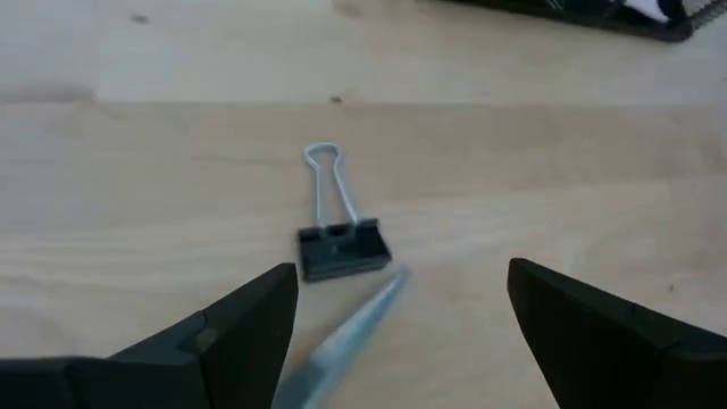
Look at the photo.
(1) What's the range from the camera to the binder clip near column 339, row 236 (cm)?
Solution: 15.0
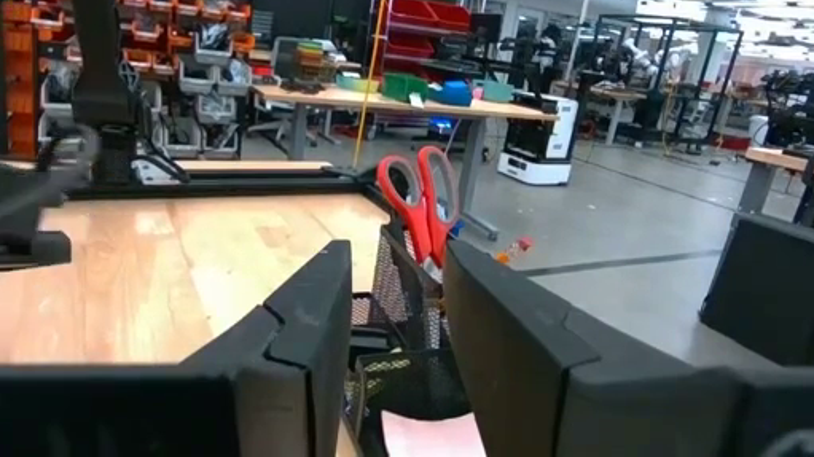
(2) What's the range from the camera to the organizer near column 403, row 330 (cm)?
Solution: 39.2
